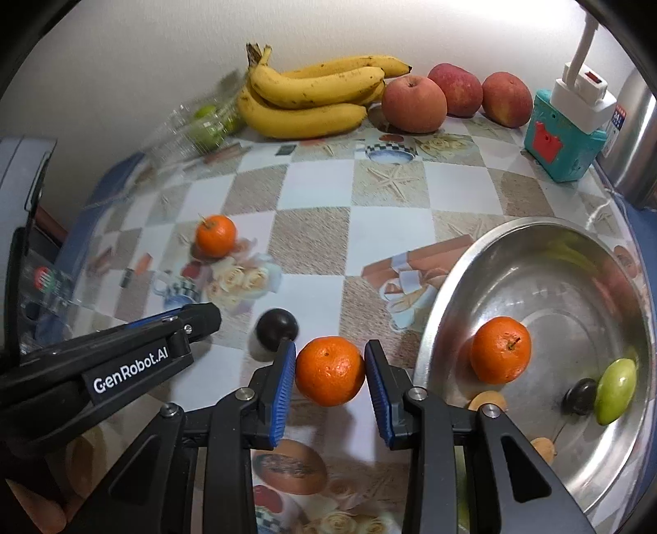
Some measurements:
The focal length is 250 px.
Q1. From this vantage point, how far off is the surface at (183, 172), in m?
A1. 0.294 m

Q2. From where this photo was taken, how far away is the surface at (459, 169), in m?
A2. 0.198 m

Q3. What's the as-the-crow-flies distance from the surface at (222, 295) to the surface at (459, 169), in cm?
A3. 24.2 cm

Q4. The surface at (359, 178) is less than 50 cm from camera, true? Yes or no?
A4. yes

